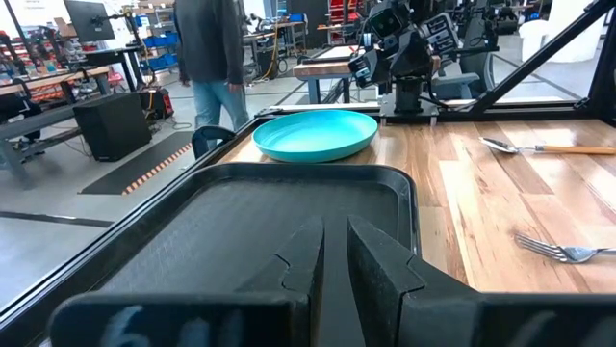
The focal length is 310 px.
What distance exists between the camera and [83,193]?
2.495m

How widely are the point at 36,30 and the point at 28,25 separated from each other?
136 mm

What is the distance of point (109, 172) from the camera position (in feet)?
9.289

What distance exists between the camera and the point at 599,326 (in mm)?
36

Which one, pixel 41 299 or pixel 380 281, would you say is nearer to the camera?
pixel 380 281

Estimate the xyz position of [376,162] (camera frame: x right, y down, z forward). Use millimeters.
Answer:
(116, -24, 542)

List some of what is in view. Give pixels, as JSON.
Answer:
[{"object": "person", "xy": [208, 58]}]

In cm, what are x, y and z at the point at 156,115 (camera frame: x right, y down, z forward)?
(-204.4, -81.1, 412.9)

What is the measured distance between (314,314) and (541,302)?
0.038m

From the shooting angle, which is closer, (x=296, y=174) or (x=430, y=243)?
(x=430, y=243)

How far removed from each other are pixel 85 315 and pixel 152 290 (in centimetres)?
33.1

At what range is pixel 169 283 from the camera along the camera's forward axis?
1.065 ft

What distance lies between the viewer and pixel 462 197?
16.50 inches

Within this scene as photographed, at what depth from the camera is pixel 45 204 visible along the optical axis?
93.84 inches

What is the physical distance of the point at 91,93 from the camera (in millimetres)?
3594

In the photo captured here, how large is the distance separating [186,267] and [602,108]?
0.793 meters

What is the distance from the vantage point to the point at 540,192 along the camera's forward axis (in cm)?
40.9

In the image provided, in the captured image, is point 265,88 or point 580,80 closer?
point 580,80
